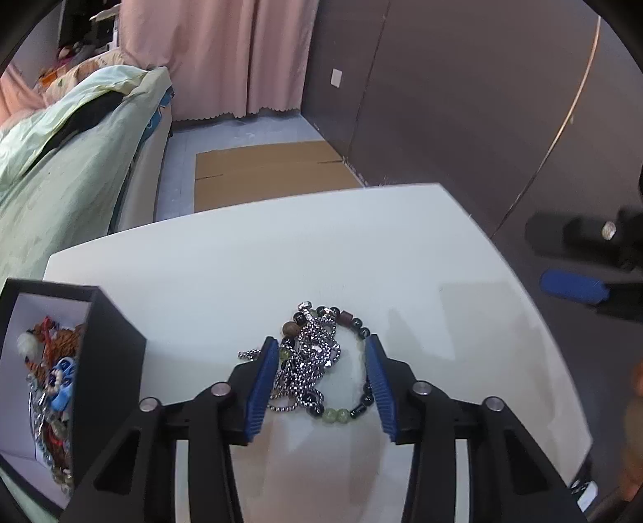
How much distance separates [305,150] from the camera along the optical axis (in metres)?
1.197

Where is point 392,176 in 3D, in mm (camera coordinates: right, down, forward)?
(264, -320, 891)

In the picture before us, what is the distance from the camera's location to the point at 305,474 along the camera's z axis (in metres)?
0.097

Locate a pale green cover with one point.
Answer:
(55, 179)

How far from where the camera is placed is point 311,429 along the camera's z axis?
114 mm

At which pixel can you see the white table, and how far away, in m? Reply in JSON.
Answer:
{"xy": [282, 261], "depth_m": 0.181}

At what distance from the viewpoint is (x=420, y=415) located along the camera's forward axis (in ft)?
0.200

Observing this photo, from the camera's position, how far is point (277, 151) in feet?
3.818

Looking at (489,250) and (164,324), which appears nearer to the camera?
(164,324)

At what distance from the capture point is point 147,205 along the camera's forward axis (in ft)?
1.982

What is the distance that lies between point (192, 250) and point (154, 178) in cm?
76.1

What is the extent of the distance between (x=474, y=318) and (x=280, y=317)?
0.491ft

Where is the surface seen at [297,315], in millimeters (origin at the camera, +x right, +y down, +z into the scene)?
(-14, 32, 148)

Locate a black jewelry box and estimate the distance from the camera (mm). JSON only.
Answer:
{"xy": [109, 344], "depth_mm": 83}

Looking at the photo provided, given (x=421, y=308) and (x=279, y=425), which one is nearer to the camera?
(x=279, y=425)

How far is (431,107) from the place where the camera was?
0.625 meters

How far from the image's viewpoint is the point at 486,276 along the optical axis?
20.3cm

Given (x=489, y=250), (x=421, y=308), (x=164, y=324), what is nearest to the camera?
(x=164, y=324)

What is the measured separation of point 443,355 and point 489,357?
0.147ft

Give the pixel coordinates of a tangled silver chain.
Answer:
(315,356)

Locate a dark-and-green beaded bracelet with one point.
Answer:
(344,412)

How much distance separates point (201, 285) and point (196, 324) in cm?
2.9
